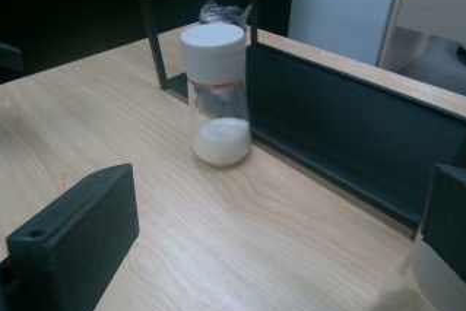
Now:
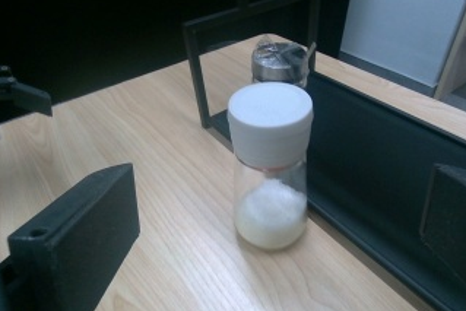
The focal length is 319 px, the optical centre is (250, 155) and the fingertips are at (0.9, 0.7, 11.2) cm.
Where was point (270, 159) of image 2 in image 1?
[214, 76]
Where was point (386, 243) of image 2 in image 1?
[315, 153]
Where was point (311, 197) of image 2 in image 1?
[256, 128]
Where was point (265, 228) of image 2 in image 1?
[217, 147]
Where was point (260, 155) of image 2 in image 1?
[206, 72]
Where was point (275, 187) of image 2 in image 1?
[224, 119]
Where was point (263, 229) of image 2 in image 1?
[215, 145]
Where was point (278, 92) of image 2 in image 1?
[217, 27]
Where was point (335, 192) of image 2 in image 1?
[275, 124]
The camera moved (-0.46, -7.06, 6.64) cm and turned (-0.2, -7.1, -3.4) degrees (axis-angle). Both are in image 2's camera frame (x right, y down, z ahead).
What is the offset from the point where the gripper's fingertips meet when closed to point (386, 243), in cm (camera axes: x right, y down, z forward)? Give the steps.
Same point in image 1: (315, 153)
Lens distortion: small
Without the rotation = (315, 153) rotated by (0.2, 7.1, 3.4) degrees = (357, 157)
Shift in y = 157 − 243 = -86 px
Pixels from centre = 157 − 155 = 2 px
Depth = (focal length × move down − pixels from centre × move ahead) ÷ shift = (319 × (-7.06) − 2 × 6.64) ÷ (-86) = (-2252.14 − 13.28) ÷ (-86) = -2265.42 ÷ (-86) = 26.3 cm
Right of the camera = (x − centre x) × depth ÷ focal length = (386 − 250) × 26.3 ÷ 319 = 11.2 cm
Down from the camera = (y − centre y) × depth ÷ focal length = (243 − 155) × 26.3 ÷ 319 = 7.3 cm
Offset = (right, down, depth) − fingertips = (11.2, 7.3, 26.3) − (0.9, 0.7, 11.2) = (10.3, 6.6, 15.1) cm
Between the fingers? no
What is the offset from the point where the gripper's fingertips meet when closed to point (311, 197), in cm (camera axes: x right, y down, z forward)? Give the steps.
Same point in image 1: (256, 128)
Lens distortion: small
Without the rotation = (256, 128) rotated by (0.2, 7.1, 3.4) degrees = (297, 128)
Shift in y = 128 − 197 = -69 px
Pixels from centre = 128 − 155 = -27 px
Depth = (focal length × move down − pixels from centre × move ahead) ÷ shift = (319 × (-7.06) − (-27) × 6.64) ÷ (-69) = (-2252.14 − (-179.28)) ÷ (-69) = -2072.86 ÷ (-69) = 30.0 cm
Right of the camera = (x − centre x) × depth ÷ focal length = (311 − 250) × 30.0 ÷ 319 = 5.7 cm
Down from the camera = (y − centre y) × depth ÷ focal length = (197 − 155) × 30.0 ÷ 319 = 3.9 cm
Offset = (right, down, depth) − fingertips = (5.7, 3.9, 30.0) − (0.9, 0.7, 11.2) = (4.8, 3.2, 18.8) cm
Between the fingers? no
